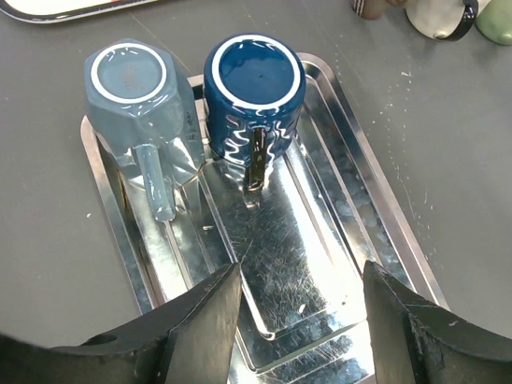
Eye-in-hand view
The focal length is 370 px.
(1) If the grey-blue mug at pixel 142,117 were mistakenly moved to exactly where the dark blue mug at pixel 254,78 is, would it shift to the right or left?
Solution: right
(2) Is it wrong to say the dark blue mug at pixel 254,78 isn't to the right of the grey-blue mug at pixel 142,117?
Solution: yes
